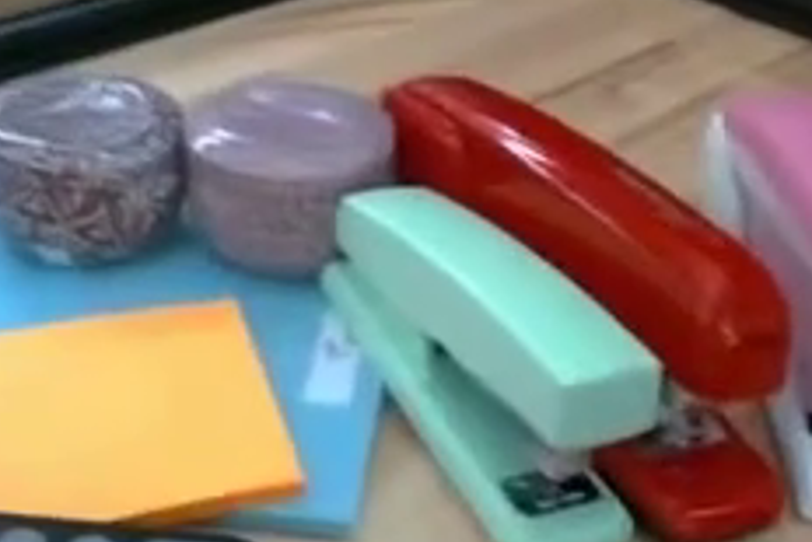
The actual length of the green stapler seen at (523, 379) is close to 4.4 inches.
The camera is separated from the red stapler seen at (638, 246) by 10.7 inches.
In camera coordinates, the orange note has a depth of 10.8 inches.
